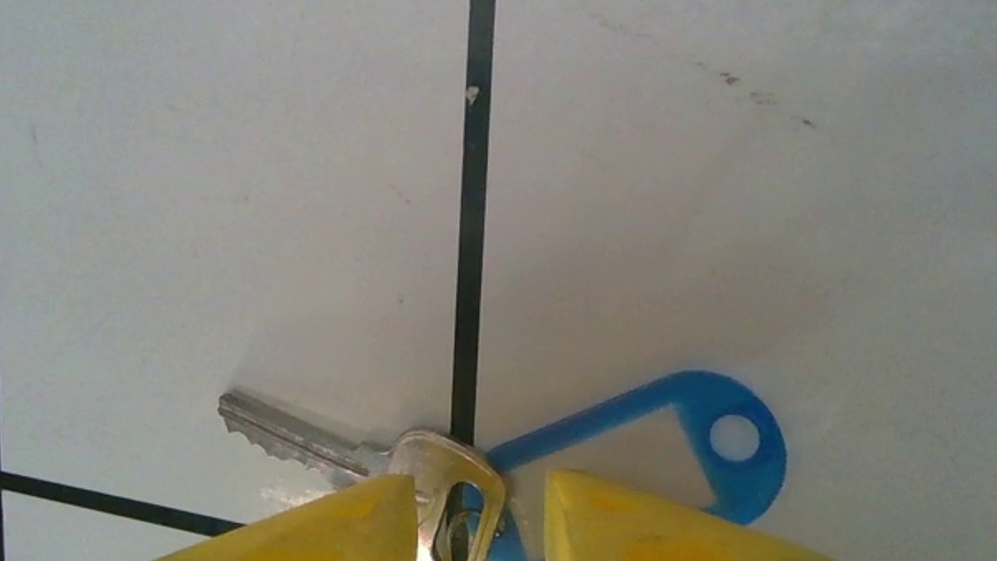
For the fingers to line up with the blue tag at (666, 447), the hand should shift 2.7 cm right.
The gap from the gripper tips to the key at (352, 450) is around 2.7 cm.
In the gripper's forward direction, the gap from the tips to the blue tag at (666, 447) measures 0.6 cm.
